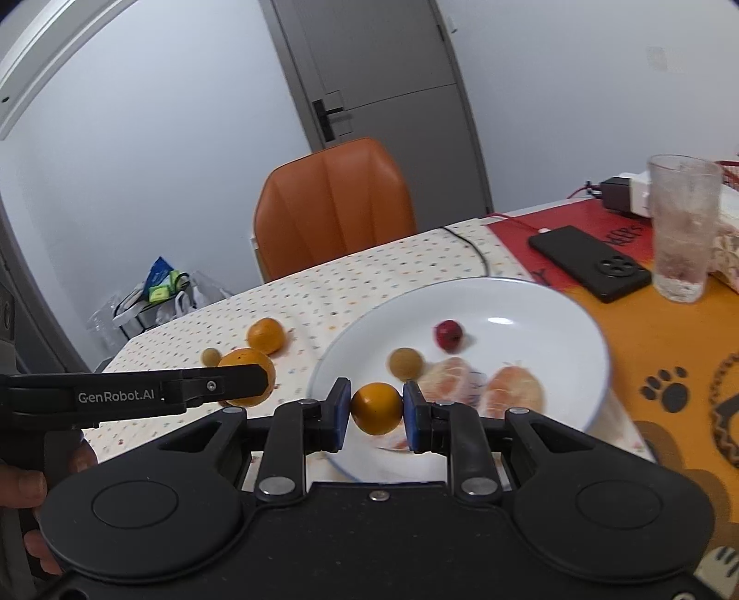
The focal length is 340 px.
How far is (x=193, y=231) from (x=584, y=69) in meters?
2.103

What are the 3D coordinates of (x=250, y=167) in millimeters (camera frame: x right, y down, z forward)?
(-731, -773, 1734)

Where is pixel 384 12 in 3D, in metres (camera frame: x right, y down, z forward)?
(0.027, -1.566, 1.348)

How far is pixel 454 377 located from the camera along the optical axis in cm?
22.9

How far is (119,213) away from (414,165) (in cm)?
192.1

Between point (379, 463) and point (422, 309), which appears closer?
point (379, 463)

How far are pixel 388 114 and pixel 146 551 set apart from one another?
1.933m

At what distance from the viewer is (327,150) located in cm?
101.3

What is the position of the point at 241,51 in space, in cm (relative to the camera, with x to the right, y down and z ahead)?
(-75.8, -138.2, 139.3)

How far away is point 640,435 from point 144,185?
237.7 centimetres

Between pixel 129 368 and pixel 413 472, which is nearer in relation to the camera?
pixel 413 472

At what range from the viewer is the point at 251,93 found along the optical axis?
152.9 cm

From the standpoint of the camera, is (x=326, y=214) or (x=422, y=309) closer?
(x=422, y=309)

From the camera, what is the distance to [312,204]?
1011mm

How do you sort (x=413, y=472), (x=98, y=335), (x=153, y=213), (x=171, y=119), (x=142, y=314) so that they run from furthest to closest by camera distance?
(x=98, y=335) > (x=142, y=314) > (x=153, y=213) > (x=171, y=119) > (x=413, y=472)

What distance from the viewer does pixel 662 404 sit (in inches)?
6.73

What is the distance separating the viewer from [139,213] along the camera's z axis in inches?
69.35

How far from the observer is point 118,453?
0.948 ft

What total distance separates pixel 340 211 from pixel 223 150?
115.9 centimetres

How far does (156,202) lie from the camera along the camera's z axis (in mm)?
1747

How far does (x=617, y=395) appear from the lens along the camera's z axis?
19.6 cm

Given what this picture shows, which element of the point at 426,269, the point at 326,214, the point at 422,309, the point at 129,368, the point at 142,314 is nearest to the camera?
the point at 422,309

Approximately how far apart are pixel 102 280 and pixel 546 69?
2.872 metres
